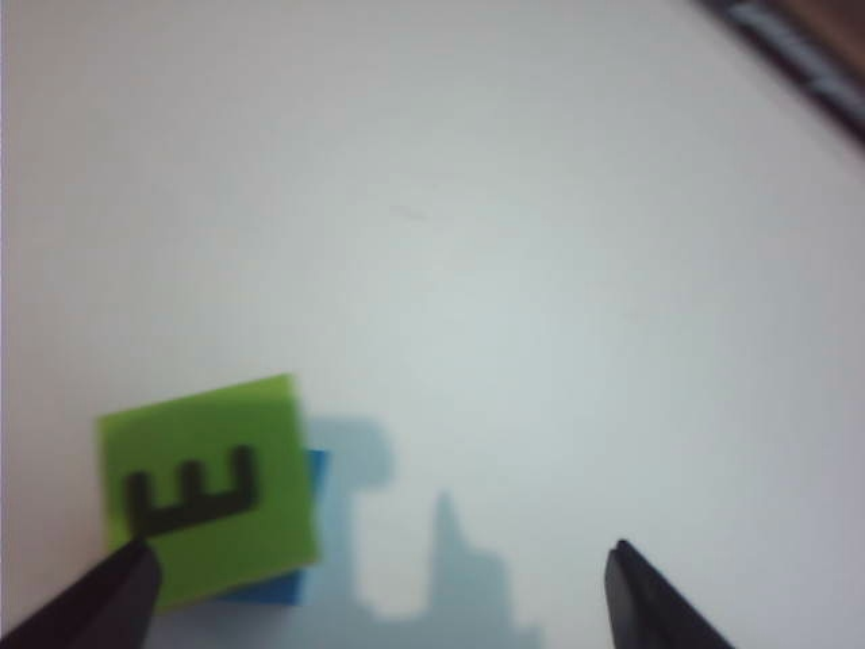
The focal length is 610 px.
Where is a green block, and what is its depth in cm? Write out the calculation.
Location: (206, 476)
Edges: (185, 398), (229, 588)
Span in the image = sqrt((229 - 185)^2 + (588 - 398)^2) = 195 px
Actual span: about 4.7 cm
Depth = focal length * actual span / span in the image = 610 * 4.7 / 195 = 14.7 cm
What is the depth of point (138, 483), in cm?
14.9
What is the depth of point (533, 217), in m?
0.323
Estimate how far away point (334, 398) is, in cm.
27.0
